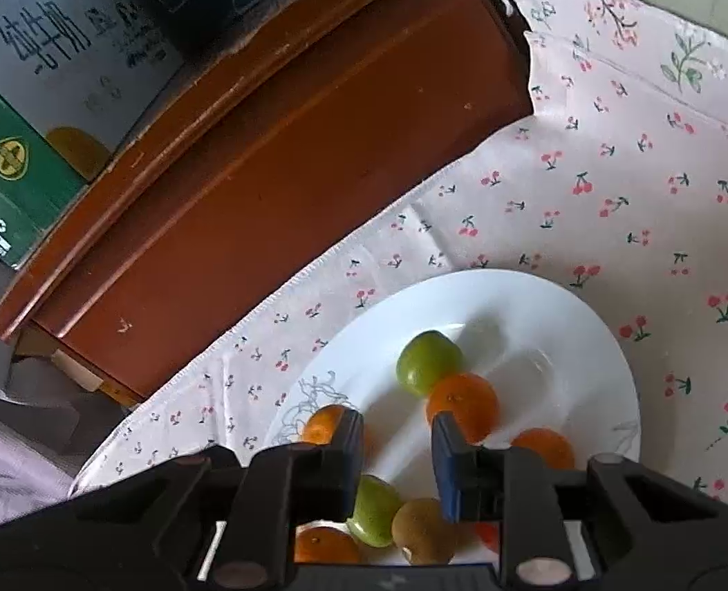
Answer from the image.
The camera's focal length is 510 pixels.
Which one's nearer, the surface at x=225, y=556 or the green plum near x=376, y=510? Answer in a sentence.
Of the surface at x=225, y=556 and the green plum near x=376, y=510, nearest the camera position is the surface at x=225, y=556.

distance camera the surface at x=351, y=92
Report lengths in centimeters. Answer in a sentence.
Seen from the camera, the surface at x=351, y=92 lies at a depth of 32.1 centimeters.

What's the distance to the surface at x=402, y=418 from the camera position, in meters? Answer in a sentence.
The range from the camera to the surface at x=402, y=418 is 0.258 meters.

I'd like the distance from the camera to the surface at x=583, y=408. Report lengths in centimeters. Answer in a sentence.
The distance from the camera to the surface at x=583, y=408 is 19.4 centimeters.

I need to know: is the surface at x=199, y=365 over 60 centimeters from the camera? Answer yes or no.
No.

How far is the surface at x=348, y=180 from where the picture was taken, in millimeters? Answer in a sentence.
In camera coordinates, the surface at x=348, y=180 has a depth of 362 millimeters.

